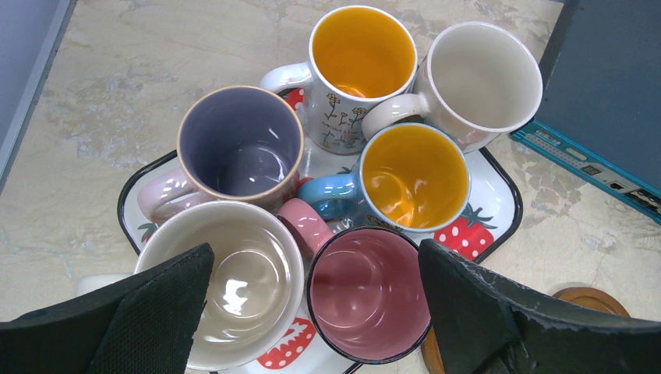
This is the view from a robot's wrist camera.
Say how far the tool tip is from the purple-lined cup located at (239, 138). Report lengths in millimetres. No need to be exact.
~191 mm
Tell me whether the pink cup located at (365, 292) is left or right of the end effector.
right
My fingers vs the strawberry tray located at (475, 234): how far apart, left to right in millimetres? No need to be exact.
159 mm right
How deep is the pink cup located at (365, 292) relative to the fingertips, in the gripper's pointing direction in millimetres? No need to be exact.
~58 mm
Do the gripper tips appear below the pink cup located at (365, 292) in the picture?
no
